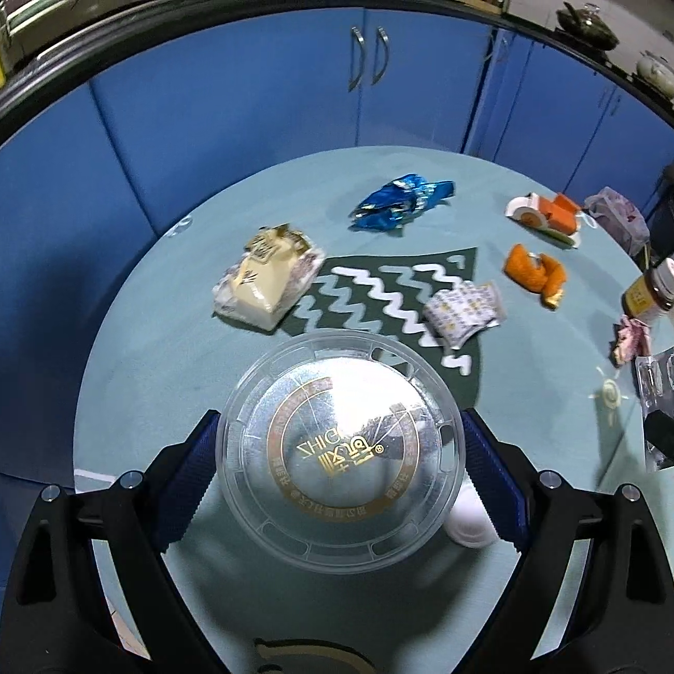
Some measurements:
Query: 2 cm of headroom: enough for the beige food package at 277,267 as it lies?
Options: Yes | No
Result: No
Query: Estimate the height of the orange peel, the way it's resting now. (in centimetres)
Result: 1.9 cm
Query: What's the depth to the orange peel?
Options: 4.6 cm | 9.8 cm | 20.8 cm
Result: 20.8 cm
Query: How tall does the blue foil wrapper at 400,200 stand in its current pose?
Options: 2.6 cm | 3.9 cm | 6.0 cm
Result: 2.6 cm
